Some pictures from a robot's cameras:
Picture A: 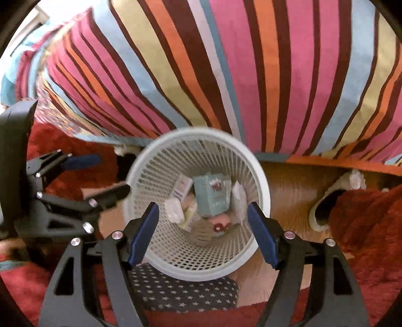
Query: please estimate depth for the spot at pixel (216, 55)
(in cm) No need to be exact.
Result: around 13 cm
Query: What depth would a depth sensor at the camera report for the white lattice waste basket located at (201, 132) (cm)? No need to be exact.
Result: around 25 cm
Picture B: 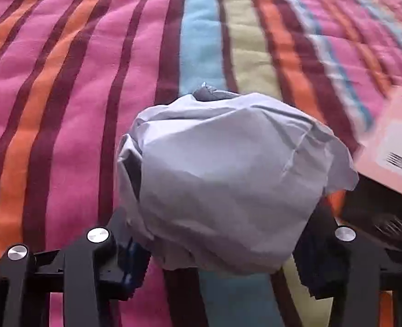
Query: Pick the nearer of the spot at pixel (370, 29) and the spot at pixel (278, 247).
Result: the spot at pixel (278, 247)
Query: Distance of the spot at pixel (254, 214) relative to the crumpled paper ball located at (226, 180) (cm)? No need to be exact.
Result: around 1 cm
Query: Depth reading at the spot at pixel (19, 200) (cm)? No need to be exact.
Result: around 12 cm
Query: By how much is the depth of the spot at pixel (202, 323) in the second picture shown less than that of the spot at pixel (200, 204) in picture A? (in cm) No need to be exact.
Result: 22 cm
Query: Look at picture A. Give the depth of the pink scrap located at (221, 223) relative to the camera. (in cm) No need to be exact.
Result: around 32 cm
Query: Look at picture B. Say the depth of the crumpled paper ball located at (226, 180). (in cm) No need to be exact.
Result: around 7 cm
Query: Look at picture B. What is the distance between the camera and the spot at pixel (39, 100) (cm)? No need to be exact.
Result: around 15 cm
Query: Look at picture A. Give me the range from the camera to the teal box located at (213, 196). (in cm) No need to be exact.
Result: around 31 cm
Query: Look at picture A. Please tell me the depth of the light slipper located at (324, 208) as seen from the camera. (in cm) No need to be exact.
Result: around 30 cm
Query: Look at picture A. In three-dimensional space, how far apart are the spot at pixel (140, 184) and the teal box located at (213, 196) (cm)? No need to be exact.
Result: around 15 cm
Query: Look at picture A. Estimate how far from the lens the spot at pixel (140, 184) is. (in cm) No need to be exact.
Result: around 28 cm
